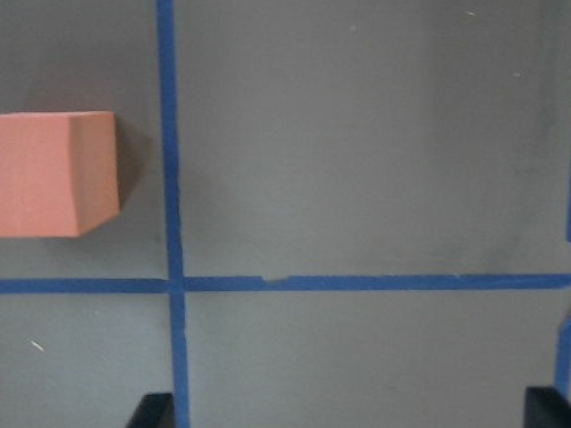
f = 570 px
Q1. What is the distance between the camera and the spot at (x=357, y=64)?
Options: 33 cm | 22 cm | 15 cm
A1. 33 cm

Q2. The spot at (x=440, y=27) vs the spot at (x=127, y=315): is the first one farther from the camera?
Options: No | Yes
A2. No

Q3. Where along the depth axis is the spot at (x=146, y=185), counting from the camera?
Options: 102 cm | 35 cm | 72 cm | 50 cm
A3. 35 cm

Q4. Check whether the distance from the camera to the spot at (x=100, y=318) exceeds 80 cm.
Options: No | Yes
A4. No

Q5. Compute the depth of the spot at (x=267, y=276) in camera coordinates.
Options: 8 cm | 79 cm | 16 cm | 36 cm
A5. 36 cm

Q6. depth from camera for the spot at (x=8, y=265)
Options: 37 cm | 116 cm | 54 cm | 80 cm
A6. 37 cm

